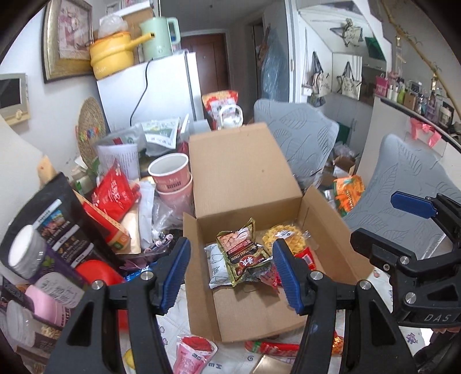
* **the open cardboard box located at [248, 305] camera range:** 275 millimeters
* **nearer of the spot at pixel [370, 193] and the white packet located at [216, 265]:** the white packet located at [216, 265]
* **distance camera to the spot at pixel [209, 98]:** 699 millimeters
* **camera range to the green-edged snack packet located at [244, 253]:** 280 millimeters
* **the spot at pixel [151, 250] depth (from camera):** 328 millimeters
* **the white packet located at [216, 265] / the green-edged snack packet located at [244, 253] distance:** 64 millimeters
